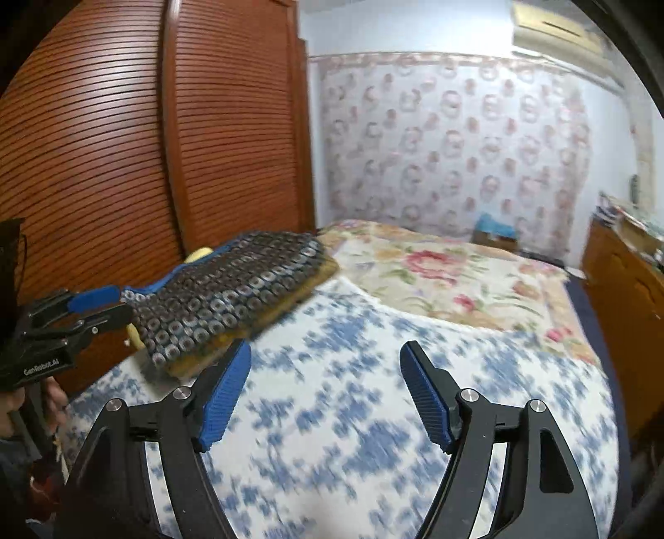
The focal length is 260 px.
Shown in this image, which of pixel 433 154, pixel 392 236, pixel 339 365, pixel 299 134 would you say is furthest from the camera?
pixel 433 154

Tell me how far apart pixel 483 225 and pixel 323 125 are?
155.1 cm

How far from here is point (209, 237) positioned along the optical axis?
893 millimetres

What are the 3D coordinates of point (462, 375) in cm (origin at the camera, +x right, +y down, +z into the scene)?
(16.0, 11.6, 25.1)

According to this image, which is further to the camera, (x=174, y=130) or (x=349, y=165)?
(x=349, y=165)

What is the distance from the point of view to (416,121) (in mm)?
1594

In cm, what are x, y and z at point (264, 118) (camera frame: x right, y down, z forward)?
(-27.0, -69.6, 96.5)

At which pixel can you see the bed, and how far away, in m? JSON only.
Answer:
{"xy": [332, 415], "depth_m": 0.226}

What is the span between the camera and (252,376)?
27.2 centimetres

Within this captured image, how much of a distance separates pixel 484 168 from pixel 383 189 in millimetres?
846

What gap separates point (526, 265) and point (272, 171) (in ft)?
4.380

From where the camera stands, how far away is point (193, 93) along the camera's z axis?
0.641 m

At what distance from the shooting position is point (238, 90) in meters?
0.794

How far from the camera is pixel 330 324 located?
0.349 meters

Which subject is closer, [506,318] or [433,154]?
[506,318]

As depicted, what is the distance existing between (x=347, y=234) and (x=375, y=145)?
1.017 meters

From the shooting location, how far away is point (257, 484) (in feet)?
0.523

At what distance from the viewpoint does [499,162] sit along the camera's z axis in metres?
1.408
